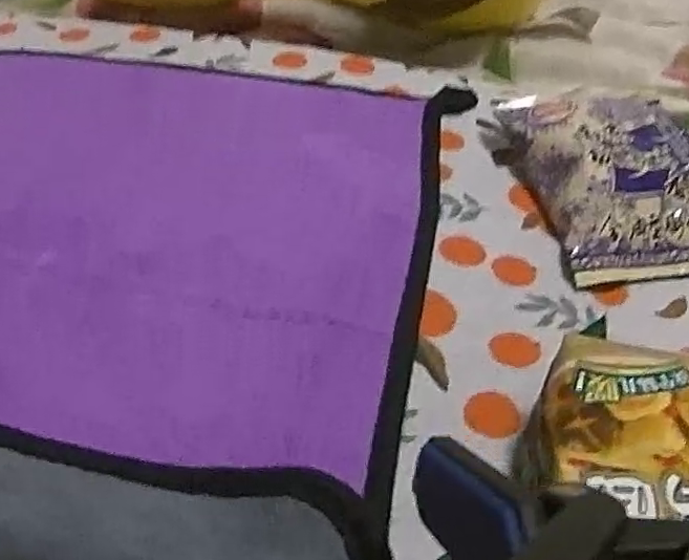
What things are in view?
I see a purple fabric item with black trim, a purple and white packet, a yellow-orange packet, a patterned cloth and part of a dark gripper.
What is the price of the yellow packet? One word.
Unknown
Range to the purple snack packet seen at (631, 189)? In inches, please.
13.5 in
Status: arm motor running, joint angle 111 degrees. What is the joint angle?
The joint angle is 111 degrees.
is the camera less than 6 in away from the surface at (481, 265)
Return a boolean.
false
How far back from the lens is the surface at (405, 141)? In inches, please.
15.6 in
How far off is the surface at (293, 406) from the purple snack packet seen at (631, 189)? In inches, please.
7.6 in
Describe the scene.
A purple fabric item with black edging lies on a white cloth patterned with orange spots and grey leaves. Two printed packets sit on the right, one purple and white and the other yellow and orange. Part of a dark gripper shows at the bottom.
